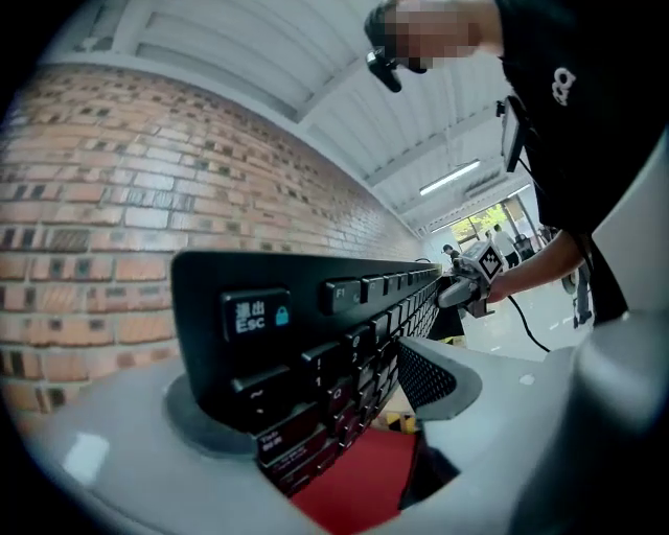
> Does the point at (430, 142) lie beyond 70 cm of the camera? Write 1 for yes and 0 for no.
1
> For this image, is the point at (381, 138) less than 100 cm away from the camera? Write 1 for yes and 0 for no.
0
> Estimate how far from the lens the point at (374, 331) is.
10.4 cm
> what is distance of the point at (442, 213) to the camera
410.4 cm
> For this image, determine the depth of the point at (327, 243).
75.6 cm
